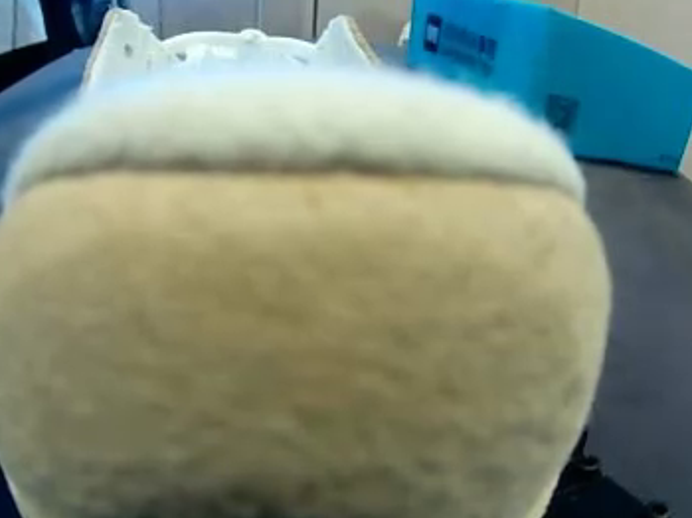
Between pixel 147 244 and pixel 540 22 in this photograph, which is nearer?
pixel 147 244

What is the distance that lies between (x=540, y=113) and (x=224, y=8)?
1.772m

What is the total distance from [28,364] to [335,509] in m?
0.036

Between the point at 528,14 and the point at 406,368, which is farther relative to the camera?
the point at 528,14

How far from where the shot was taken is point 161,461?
0.035 metres

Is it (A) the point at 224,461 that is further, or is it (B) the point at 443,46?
(B) the point at 443,46

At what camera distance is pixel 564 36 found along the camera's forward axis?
0.299 metres

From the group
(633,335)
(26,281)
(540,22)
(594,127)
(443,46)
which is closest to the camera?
(26,281)

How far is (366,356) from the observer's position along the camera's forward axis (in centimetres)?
3.7

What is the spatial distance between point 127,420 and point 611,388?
0.192 metres

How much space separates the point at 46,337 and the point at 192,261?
0.018 meters

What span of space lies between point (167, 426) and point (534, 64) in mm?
398

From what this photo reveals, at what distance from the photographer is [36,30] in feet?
2.763

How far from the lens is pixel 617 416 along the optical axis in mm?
143

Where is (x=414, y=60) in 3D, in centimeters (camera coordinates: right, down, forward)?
(11.6, -30.9, 59.9)

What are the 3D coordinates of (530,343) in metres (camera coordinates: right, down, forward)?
(0.020, 0.009, 0.041)

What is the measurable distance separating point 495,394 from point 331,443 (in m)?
0.018

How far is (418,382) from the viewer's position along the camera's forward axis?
38 millimetres

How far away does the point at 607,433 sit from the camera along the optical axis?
13.6 centimetres

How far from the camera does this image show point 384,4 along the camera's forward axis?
5.582 ft

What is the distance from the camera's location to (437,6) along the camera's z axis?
492mm

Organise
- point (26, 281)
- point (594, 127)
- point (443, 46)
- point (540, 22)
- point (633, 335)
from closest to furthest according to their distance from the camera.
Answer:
point (26, 281)
point (633, 335)
point (540, 22)
point (594, 127)
point (443, 46)

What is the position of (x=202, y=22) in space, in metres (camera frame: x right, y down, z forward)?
(-0.637, -1.104, 1.630)
